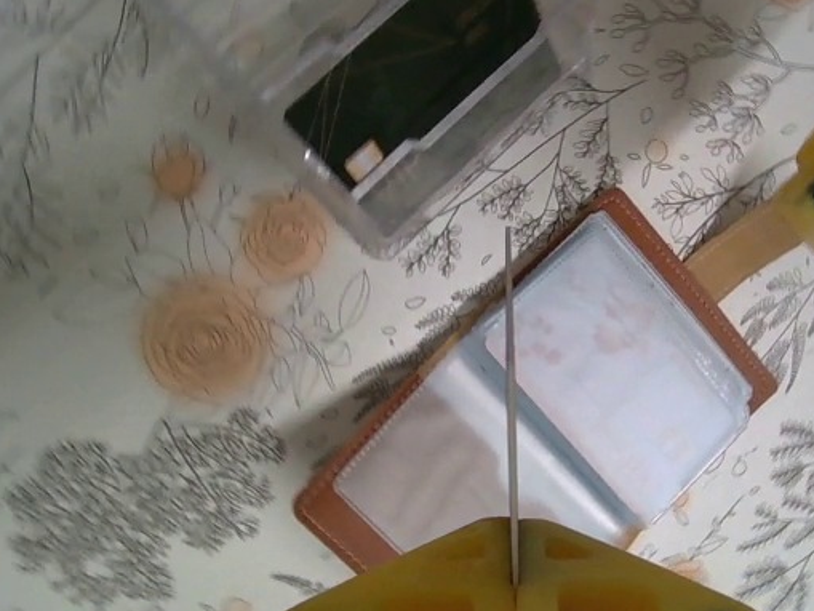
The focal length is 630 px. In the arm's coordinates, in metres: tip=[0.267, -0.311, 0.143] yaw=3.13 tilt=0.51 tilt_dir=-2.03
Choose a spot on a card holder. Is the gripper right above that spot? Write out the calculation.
Card holder: pixel (645, 351)
Where the gripper would land: (431, 427)
Gap right in the image ≈ 0.077 m
Gap up in the image ≈ 0.023 m
Image right, in the arm's axes = (cos(yaw), sin(yaw)) = (cos(3.13), sin(3.13)) = (-1.000, 0.012)
Image up, in the arm's axes = (-sin(yaw), cos(yaw)) = (-0.012, -1.000)
Move = gap right * image right + gap up * image up = 0.077 * (-1.000, 0.012) + 0.023 * (-0.012, -1.000) = (-0.077, -0.022) m
Target = tip + move = (0.267, -0.311) + (-0.077, -0.022) = (0.190, -0.333) m
Distance to move = sqrt((-0.077)^2 + (-0.022)^2) = 0.080 m
Lined up (within 0.02 m)? 0.080 >= 0.02, so no
